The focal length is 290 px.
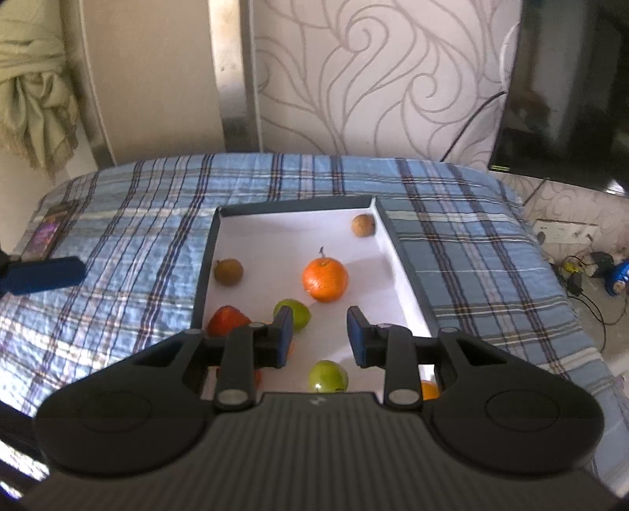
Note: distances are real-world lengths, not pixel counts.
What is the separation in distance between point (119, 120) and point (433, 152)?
0.650 metres

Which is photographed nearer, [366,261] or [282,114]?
[366,261]

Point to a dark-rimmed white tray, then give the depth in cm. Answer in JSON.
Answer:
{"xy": [405, 271], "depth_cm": 23.9}

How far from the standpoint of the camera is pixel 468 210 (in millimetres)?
351

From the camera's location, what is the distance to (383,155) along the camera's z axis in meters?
0.568

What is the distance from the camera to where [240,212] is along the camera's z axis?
0.974 feet

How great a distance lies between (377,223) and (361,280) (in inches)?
2.71

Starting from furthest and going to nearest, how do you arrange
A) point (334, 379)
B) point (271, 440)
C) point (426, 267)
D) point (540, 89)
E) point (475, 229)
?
point (540, 89), point (475, 229), point (426, 267), point (334, 379), point (271, 440)

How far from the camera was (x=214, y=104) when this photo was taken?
44.8cm

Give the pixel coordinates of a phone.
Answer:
[47, 232]

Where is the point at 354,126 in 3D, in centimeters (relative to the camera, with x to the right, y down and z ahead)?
(6.8, -22.1, 52.8)

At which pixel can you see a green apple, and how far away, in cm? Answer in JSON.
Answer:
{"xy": [327, 376], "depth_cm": 17.5}

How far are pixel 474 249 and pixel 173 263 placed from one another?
13.24 inches

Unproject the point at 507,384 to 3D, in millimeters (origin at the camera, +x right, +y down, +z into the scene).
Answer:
(45, 34, 53)

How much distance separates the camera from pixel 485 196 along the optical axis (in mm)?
374

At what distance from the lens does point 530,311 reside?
0.238 m

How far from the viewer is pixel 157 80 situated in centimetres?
40.7

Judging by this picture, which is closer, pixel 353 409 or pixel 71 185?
pixel 353 409

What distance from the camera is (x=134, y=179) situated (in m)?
0.391

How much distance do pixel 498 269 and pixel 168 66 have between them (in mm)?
582
